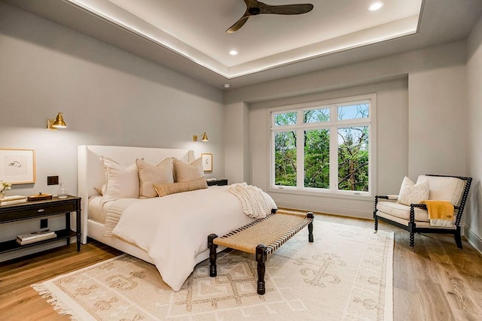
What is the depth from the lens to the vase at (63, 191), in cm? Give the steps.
Opposite edges: (60, 182), (64, 198)
Real span across the line of sight ≈ 22.2 cm
Apparent span = √((64 - 60)² + (198 - 182)²) = 16 px
Focal length ≈ 240 px
Distance from the camera = focal length × real span / apparent span = 240 × 22.2 / 16 = 333.0 cm
